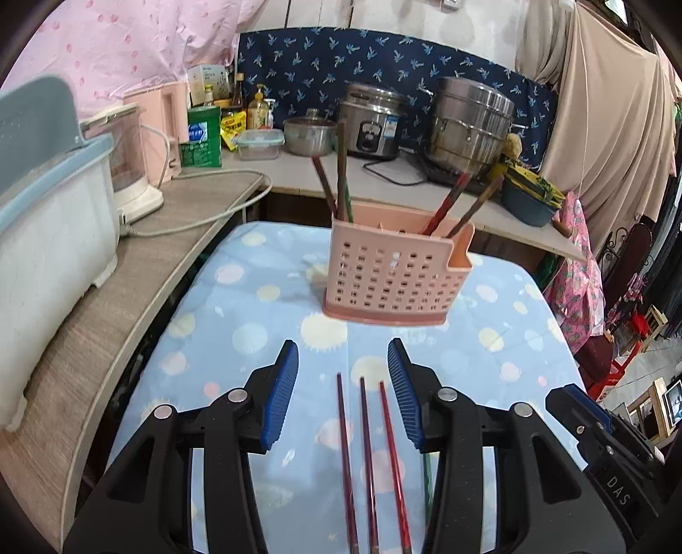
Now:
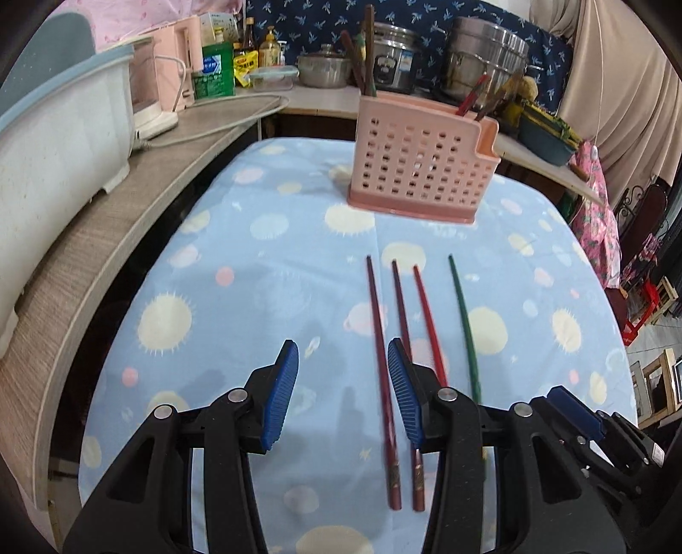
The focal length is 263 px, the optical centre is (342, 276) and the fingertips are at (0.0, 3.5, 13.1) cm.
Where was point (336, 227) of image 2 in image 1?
[311, 342]
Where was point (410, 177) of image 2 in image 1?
[382, 293]
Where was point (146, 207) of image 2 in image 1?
[136, 320]
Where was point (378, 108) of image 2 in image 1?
[350, 233]
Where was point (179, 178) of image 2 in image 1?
[164, 286]
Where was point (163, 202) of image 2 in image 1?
[151, 314]
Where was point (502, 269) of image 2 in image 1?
[468, 371]
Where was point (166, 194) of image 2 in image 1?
[154, 306]
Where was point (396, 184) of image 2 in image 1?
[368, 298]
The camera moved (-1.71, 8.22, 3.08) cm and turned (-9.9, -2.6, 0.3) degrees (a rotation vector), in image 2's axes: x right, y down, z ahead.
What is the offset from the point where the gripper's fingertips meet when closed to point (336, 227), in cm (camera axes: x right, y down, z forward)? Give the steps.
Match in image 1: (311, 342)
Lens distortion: small
Corrected for the turn = (311, 342) rotated by (9.9, 2.6, -0.3) degrees = (324, 295)
Disparity in y = 295 − 227 = 68 px
Pixels from centre = 295 − 276 = 19 px
Depth = (focal length × move down − pixels from centre × move ahead) ÷ disparity = (263 × 8.22 − 19 × 3.08) ÷ 68 = (2161.86 − 58.52) ÷ 68 = 2103.34 ÷ 68 = 30.9 cm
Right of the camera = (x − centre x) × depth ÷ focal length = (336 − 342) × 30.9 ÷ 263 = -0.7 cm
Down from the camera = (y − centre y) × depth ÷ focal length = (227 − 276) × 30.9 ÷ 263 = -5.8 cm
Offset = (right, down, depth) − fingertips = (-0.7, -5.8, 30.9) − (0.0, 3.5, 13.1) = (-0.7, -9.3, 17.8) cm
If I closed now, would that point be between the fingertips? no
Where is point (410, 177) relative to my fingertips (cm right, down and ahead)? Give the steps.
Match in image 1: (382, 293)
Lens distortion: too large to triangulate
Depth by eye ≈ 28.9 cm
Right of the camera ≈ 8.1 cm
Down from the camera ≈ -11.7 cm
Offset = (right, down, depth) − fingertips = (8.1, -11.7, 28.9) − (0.0, 3.5, 13.1) = (8.1, -15.2, 15.8) cm
If I closed now, would that point be between the fingertips? no
